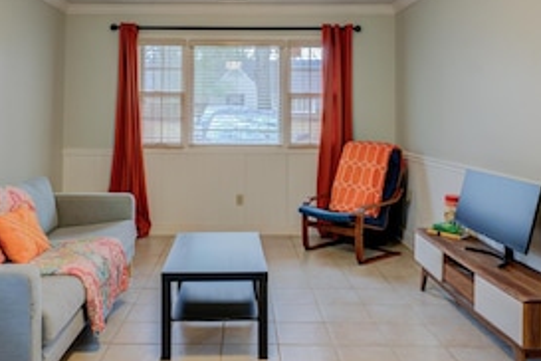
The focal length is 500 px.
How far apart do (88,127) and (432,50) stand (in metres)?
3.58

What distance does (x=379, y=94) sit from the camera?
5391 millimetres

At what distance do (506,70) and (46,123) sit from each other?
13.3 feet

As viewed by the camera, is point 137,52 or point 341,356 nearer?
point 341,356

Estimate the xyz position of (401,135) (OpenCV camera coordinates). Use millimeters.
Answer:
(1371, -516, 5349)

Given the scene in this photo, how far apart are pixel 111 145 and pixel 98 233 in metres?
1.81

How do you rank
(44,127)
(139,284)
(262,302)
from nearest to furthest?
(262,302) < (139,284) < (44,127)

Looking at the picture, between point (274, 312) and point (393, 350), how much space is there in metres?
0.82

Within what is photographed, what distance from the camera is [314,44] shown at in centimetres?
530

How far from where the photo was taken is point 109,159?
537 cm

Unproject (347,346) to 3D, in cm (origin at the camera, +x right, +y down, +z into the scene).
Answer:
(43, 90, 310)

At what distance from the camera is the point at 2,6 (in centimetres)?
371

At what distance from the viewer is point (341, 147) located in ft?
17.6

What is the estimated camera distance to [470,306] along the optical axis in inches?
123

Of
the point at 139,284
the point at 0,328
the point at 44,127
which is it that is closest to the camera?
the point at 0,328

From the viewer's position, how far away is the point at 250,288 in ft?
11.3

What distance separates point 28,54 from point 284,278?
2.95 metres

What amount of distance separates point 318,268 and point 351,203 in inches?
32.3

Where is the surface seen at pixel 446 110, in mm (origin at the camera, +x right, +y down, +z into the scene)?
(1450, -615, 4161)

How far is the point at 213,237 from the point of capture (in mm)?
3706

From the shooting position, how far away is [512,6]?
306 centimetres

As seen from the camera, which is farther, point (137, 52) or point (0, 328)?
point (137, 52)
